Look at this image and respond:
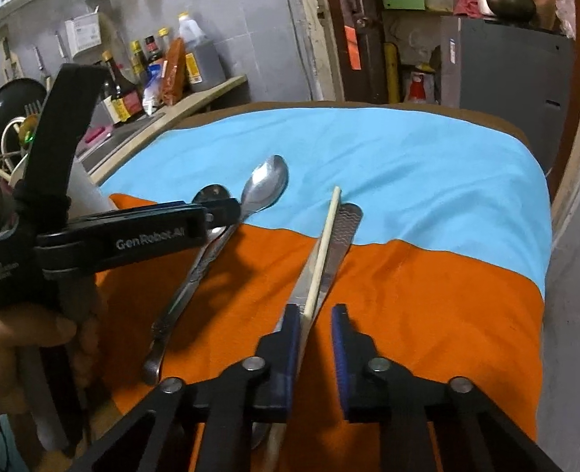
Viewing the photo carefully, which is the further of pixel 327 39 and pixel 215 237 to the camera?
pixel 327 39

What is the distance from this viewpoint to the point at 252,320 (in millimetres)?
141

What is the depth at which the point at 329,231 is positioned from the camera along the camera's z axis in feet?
0.551

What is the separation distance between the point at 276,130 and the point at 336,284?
178mm

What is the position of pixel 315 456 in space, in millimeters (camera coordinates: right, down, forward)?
(9, 94, 86)

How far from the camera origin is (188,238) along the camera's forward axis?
0.130m

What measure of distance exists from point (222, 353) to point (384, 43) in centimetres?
154.2

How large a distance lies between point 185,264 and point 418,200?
16.8 centimetres

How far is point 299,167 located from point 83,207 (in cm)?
19.5

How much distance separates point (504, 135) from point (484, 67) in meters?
0.769

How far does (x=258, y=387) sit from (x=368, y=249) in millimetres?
109

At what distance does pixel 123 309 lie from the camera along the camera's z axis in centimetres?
16.7

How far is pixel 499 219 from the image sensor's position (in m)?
0.136

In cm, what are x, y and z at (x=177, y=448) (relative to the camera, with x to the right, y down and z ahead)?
(-3.0, 5.4, 4.9)

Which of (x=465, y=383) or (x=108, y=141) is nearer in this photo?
(x=465, y=383)

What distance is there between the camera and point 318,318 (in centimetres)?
13.5

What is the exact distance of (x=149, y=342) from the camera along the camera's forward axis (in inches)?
5.66

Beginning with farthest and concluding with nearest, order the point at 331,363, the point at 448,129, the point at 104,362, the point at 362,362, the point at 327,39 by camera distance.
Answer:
the point at 327,39 → the point at 448,129 → the point at 104,362 → the point at 331,363 → the point at 362,362

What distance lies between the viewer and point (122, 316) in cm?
16.3

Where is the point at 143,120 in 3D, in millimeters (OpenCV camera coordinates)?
(-424, -326, 637)

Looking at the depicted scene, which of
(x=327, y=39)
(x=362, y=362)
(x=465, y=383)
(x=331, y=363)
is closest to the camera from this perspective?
(x=465, y=383)

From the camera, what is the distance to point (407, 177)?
179 mm
